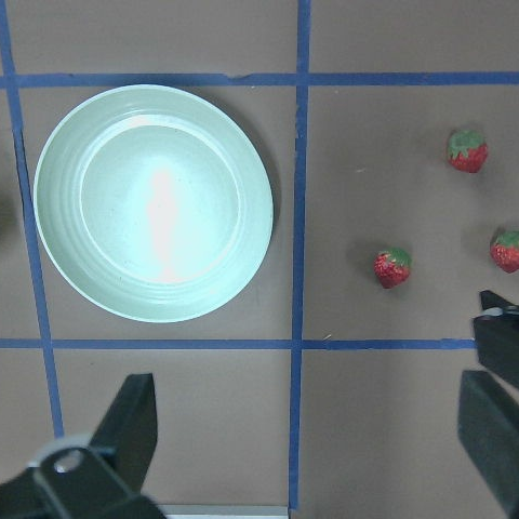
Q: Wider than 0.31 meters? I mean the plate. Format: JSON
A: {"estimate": false}
